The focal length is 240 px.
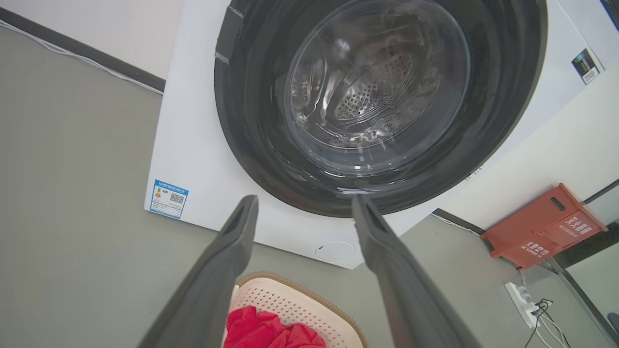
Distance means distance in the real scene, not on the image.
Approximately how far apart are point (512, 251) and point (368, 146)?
155.0cm

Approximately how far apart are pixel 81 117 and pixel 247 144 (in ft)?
2.06

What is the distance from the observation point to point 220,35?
293mm

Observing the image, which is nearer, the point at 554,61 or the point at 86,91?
the point at 554,61

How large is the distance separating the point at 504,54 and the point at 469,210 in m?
1.33

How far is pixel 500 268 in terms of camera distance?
141.8 cm

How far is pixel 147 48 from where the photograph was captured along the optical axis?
2.927 ft

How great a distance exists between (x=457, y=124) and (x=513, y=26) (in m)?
0.17

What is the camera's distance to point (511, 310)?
1153 millimetres

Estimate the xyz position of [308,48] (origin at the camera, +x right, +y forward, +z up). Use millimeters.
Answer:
(-1, 347, 202)

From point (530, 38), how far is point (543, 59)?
42mm

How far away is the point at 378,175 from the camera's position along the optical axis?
0.51 metres

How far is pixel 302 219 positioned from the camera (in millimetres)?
572

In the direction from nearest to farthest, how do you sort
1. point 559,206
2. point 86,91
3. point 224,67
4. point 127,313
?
point 224,67
point 127,313
point 86,91
point 559,206

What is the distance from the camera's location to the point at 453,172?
18.96 inches

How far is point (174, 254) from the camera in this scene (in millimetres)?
534

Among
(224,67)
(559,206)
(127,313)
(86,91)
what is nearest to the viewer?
(224,67)

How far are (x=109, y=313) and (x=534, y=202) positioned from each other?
1.97 metres

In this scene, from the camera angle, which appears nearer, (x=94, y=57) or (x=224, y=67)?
(x=224, y=67)

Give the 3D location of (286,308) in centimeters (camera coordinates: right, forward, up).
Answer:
(-4.8, 51.3, -27.1)

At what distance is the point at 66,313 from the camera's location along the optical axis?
1.225 feet

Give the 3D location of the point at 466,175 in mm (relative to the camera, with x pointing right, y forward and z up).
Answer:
(320, 473, 19)

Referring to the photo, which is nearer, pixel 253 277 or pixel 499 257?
pixel 253 277
